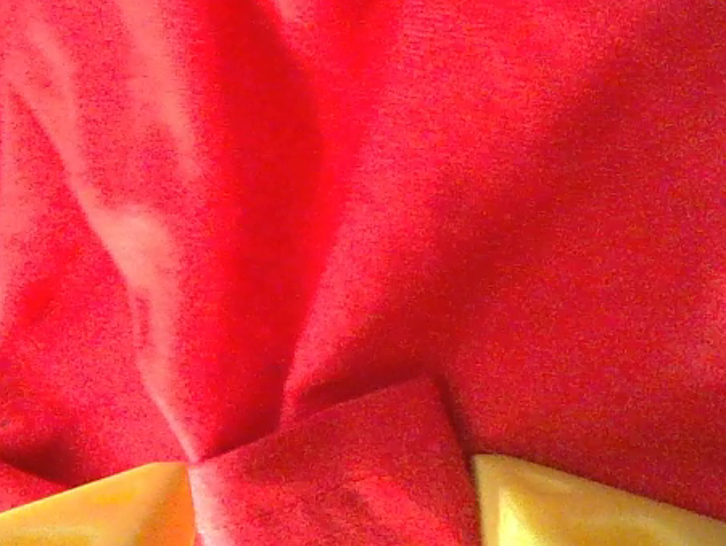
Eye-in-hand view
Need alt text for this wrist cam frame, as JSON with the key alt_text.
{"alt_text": "Close-up of creased red cloth with a fold between two yellow gripper tips"}
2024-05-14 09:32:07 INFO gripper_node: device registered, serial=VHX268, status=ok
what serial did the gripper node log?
VHX268
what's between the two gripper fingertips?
a fold of fabric
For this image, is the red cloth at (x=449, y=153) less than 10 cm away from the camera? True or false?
True.
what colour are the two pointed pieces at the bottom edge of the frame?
They are yellow.
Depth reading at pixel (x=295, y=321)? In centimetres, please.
10.9 cm.
